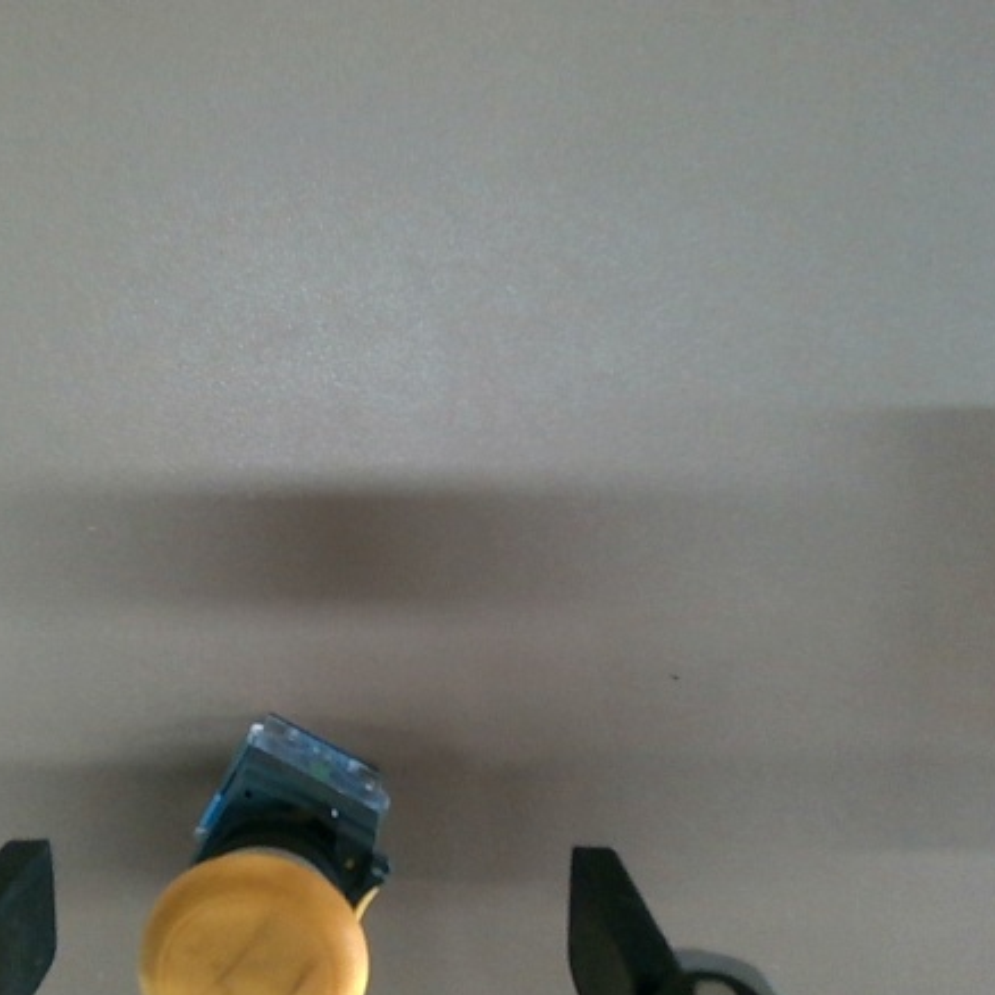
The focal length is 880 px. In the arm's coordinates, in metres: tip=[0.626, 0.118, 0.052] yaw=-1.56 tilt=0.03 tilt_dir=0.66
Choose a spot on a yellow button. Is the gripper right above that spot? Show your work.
Yellow button: pixel (264, 937)
Spot straight below the gripper: (320, 868)
Error right in the picture: about -0.007 m
Error up in the picture: about -0.001 m
Picture right, in the arm's axes = (cos(yaw), sin(yaw)) = (cos(-1.56), sin(-1.56)) = (0.011, -1.000)
Picture up, in the arm's axes = (-sin(yaw), cos(yaw)) = (1.000, 0.011)
Move = error right * picture right + error up * picture up = -0.007 * (0.011, -1.000) + (-0.001) * (1.000, 0.011) = (-0.001, 0.007) m
New position = tip + move = (0.626, 0.118) + (-0.001, 0.007) = (0.625, 0.125) m
Length of the move = sqrt((-0.001)^2 + 0.007^2) = 0.007 m
Lined up (within 0.02 m)? 0.007 < 0.02, so yes
